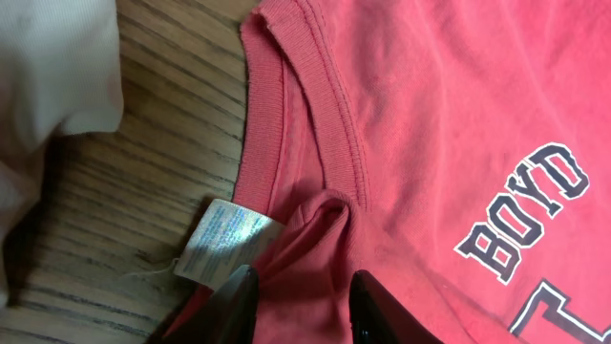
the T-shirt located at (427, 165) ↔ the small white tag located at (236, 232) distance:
9 centimetres.
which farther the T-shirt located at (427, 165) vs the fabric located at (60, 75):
The T-shirt.
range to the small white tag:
12 centimetres.
